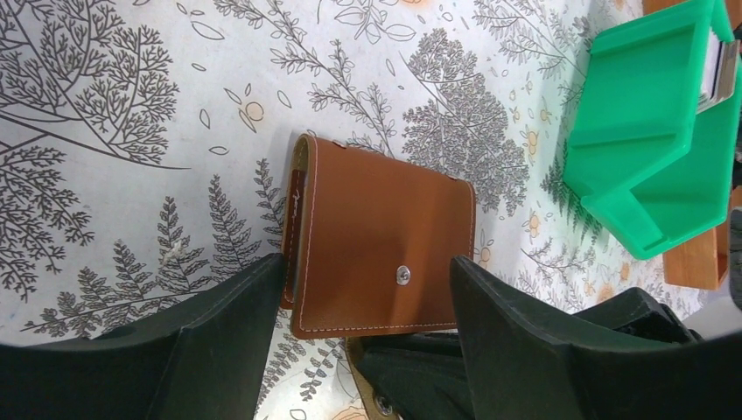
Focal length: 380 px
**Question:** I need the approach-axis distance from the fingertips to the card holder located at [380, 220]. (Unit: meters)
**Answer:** 0.020 meters.

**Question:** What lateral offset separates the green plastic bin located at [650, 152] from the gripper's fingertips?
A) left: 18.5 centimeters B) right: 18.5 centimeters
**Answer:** B

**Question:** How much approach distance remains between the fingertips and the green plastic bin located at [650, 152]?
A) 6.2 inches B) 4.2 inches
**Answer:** B

